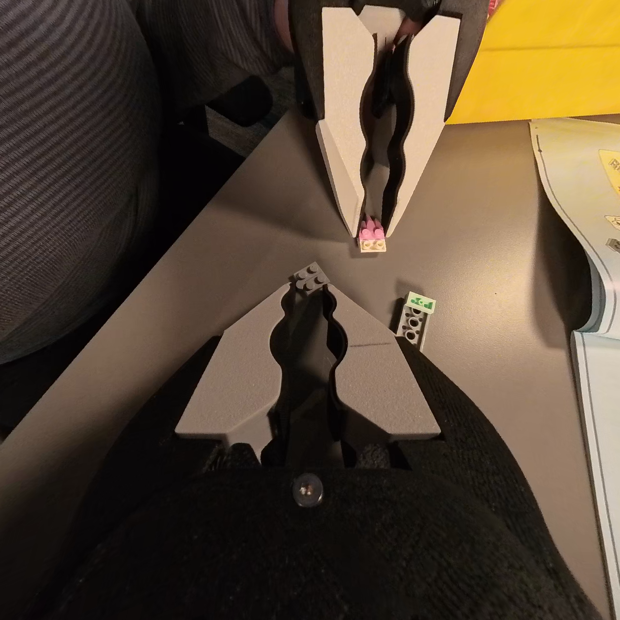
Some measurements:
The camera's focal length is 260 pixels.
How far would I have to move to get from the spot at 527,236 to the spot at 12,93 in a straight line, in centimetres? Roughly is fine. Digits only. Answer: 30
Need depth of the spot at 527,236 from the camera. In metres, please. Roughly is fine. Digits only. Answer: 0.18
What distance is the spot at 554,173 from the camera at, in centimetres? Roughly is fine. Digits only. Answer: 19
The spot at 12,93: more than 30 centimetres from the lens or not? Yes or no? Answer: no
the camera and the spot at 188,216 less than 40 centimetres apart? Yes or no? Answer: yes
